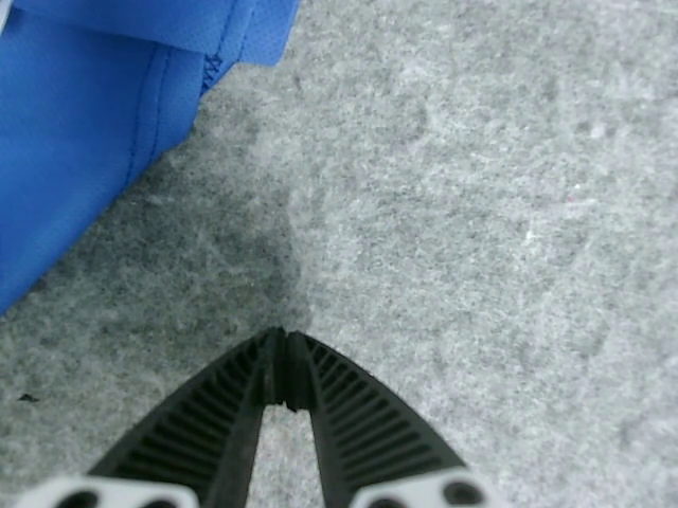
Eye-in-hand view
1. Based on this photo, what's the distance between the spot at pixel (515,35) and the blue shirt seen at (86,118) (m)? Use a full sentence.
distance from the spot at pixel (515,35) to the blue shirt seen at (86,118) is roughly 0.126 meters
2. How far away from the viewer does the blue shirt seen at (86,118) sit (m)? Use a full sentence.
Relative to the camera, the blue shirt seen at (86,118) sits at a depth of 0.133 meters.
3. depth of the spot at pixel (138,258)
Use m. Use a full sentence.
The depth at the spot at pixel (138,258) is 0.142 meters.
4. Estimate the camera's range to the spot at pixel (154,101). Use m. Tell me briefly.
The depth of the spot at pixel (154,101) is 0.136 meters.
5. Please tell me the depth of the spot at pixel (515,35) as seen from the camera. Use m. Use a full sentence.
Seen from the camera, the spot at pixel (515,35) lies at a depth of 0.143 meters.
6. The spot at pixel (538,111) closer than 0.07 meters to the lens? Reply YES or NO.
NO
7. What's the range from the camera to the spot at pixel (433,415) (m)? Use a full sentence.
The distance from the camera to the spot at pixel (433,415) is 0.137 meters.
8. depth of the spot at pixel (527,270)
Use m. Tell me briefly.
The depth of the spot at pixel (527,270) is 0.138 meters.
